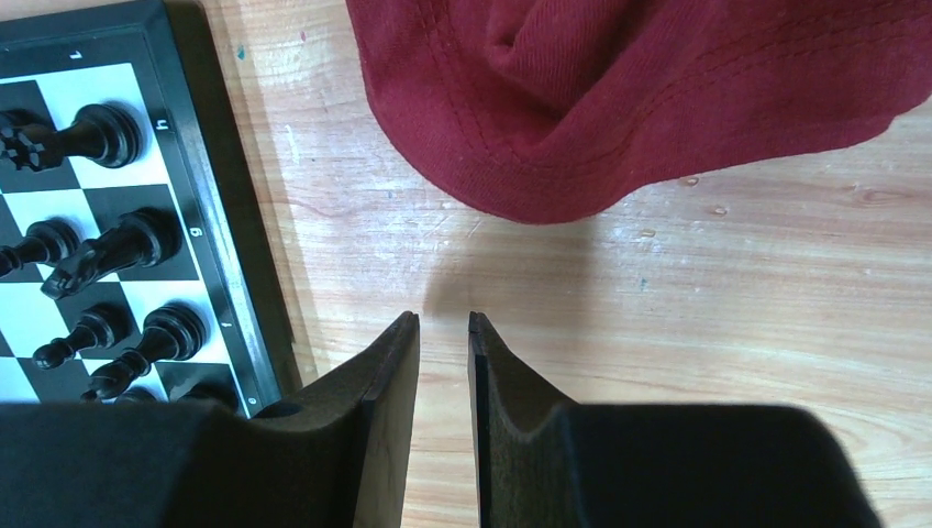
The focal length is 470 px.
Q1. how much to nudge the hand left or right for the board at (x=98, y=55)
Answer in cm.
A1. Estimate: 9.2 cm left.

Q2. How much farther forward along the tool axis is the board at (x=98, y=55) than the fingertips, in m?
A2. Around 0.041 m to go.

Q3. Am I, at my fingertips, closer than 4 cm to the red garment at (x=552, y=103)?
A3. Nope

